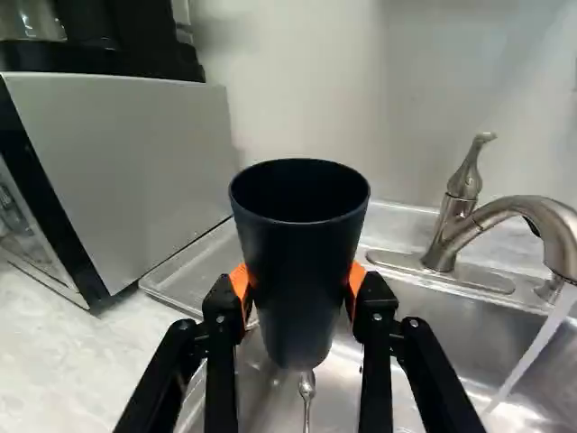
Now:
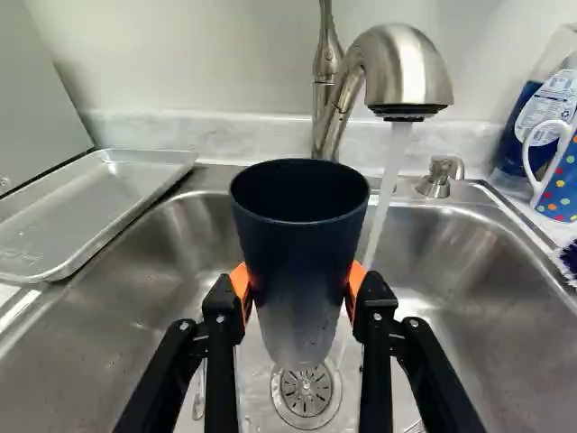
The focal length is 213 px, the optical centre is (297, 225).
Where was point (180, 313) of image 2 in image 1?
hidden
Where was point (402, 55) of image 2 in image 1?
out of view
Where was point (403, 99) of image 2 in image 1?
out of view
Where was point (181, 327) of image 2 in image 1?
on the gripper
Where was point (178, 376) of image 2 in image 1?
on the gripper
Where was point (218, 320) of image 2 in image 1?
on the gripper
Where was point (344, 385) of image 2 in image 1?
out of view
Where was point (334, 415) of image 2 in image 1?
out of view
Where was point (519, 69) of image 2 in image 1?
out of view
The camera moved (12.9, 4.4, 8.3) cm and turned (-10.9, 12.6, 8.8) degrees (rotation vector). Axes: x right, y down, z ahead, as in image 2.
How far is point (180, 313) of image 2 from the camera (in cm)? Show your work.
Same point in image 1: hidden, so can't triangulate
Estimated depth ≈ 35.0 cm
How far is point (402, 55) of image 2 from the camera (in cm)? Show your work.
Same point in image 1: out of view, so can't triangulate
Estimated depth ≈ 12.4 cm
